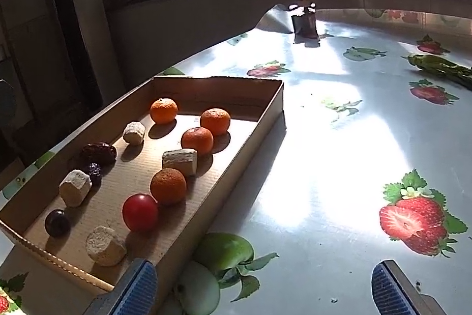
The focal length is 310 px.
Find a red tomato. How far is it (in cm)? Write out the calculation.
Pixel: (139, 210)
Edges: (140, 193), (140, 231)
Size in pixels = 231 − 193 = 38 px
True size ≈ 2.9 cm
Depth = focal length × true size / size in pixels = 310 × 2.9 / 38 = 23.7 cm
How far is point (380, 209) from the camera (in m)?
0.24
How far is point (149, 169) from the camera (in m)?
0.30
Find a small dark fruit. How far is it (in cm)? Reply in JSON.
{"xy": [57, 226], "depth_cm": 23.5}
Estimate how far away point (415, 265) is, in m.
0.19
